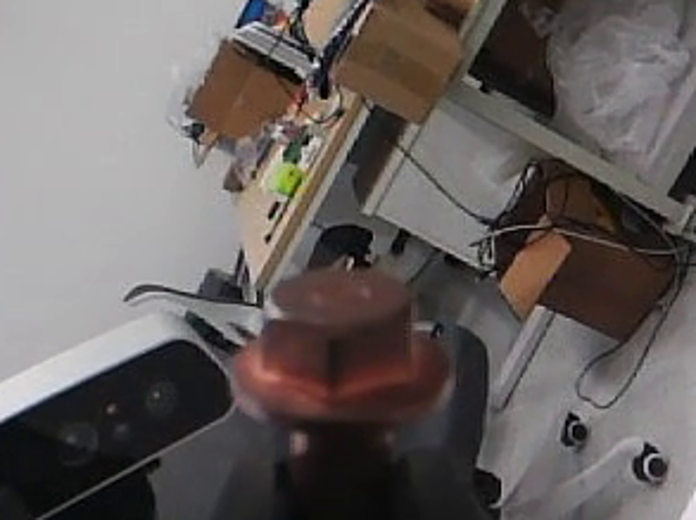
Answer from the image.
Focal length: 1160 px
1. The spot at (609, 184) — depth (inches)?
Looks like 94.7 inches.
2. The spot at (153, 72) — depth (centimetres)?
That's 363.6 centimetres.
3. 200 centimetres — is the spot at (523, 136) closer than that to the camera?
No.
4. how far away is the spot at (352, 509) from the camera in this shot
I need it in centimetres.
10.4 centimetres or so.
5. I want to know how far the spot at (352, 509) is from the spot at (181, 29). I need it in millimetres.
Around 3641 millimetres.
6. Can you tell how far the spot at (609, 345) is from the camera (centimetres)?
Estimated at 260.8 centimetres.
